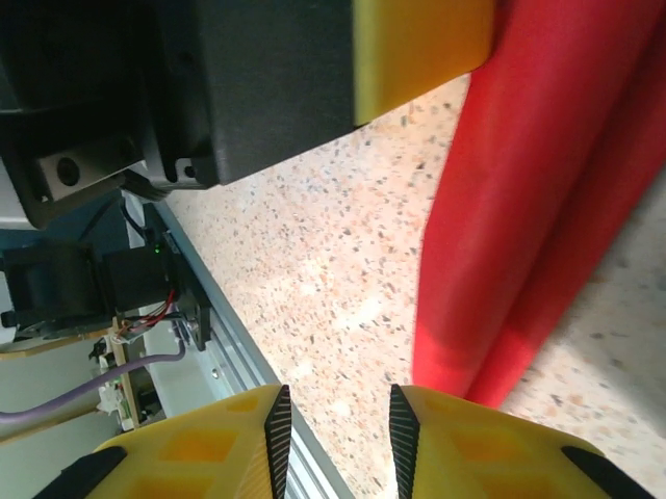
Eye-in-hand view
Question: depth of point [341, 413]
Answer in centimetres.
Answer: About 20.3 cm

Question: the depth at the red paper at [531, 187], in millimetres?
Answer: About 83 mm

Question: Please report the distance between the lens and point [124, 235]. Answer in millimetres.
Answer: About 492 mm

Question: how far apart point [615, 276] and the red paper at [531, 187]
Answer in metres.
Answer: About 0.027 m

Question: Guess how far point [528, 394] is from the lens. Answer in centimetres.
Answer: About 11.1 cm

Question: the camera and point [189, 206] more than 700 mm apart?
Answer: No

